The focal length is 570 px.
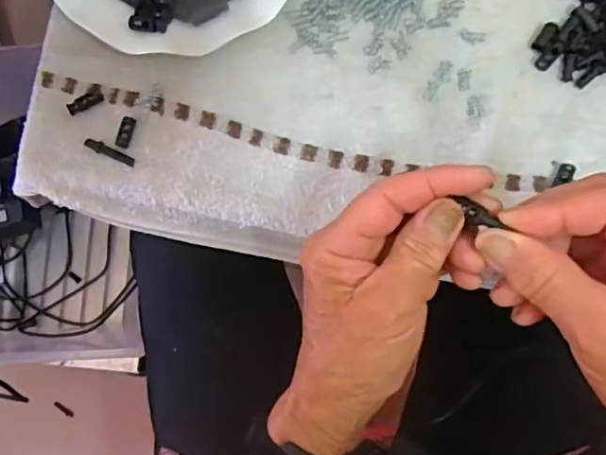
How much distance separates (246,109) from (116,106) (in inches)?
3.39

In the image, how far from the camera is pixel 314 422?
0.291m

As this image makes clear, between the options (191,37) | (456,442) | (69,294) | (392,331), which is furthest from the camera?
(69,294)

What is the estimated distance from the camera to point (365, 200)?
282mm

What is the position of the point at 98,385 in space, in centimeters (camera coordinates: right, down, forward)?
(-31.1, 24.1, 83.1)

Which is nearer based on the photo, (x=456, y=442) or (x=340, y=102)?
(x=340, y=102)

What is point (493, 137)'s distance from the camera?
390 mm

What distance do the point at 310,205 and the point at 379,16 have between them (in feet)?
0.437

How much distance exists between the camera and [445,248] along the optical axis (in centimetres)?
28.3

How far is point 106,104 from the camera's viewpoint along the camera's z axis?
1.208ft

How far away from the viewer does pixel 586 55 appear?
396mm

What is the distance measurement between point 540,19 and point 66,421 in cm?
77.9

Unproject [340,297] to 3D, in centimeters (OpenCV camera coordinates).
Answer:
(1.7, 3.4, 27.7)

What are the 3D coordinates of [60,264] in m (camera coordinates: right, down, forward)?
(-0.283, 0.043, 0.635)

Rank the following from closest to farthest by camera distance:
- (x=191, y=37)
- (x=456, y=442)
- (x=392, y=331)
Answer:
(x=392, y=331) < (x=191, y=37) < (x=456, y=442)

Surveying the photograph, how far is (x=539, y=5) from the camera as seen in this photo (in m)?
0.402

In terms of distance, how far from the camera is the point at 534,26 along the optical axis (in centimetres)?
39.9

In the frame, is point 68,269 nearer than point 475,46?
No

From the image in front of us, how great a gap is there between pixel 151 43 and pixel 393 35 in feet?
0.521

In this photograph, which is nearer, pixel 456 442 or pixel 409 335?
pixel 409 335

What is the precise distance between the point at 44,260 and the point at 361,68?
444mm

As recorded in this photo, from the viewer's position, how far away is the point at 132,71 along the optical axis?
0.373m

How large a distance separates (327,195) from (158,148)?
4.51 inches
